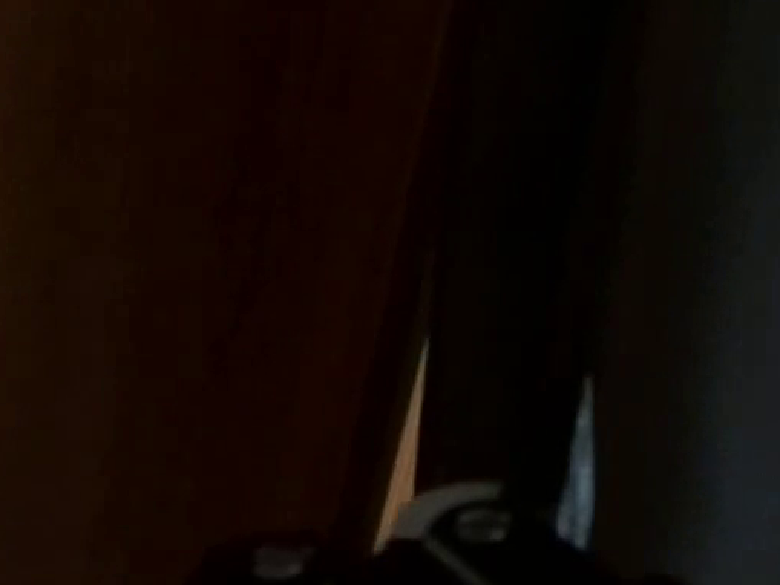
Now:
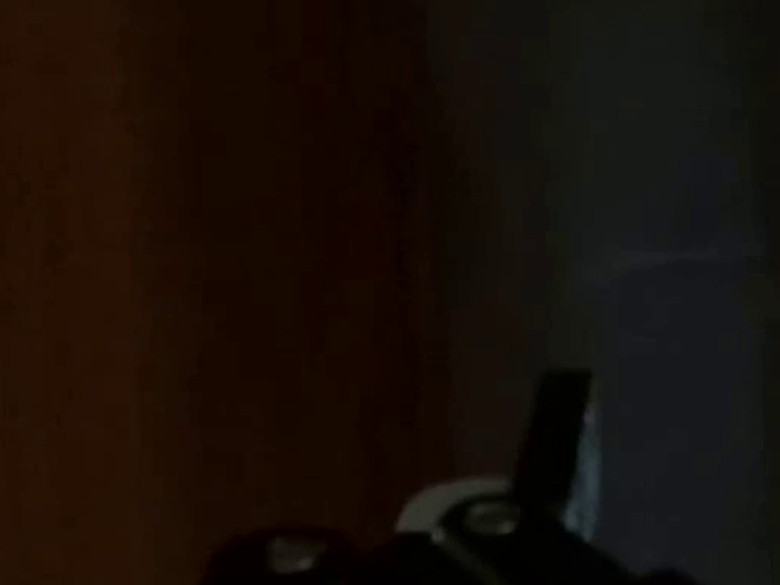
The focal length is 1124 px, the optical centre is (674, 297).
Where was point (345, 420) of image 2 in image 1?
out of view
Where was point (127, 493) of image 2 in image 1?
out of view
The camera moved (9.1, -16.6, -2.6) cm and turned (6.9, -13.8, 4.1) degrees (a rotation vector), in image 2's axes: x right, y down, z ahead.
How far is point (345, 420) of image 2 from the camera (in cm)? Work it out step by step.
Match in image 1: out of view, so can't triangulate
Depth ~ 51.9 cm
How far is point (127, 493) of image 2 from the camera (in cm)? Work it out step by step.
Match in image 1: out of view, so can't triangulate
Depth ~ 49.9 cm
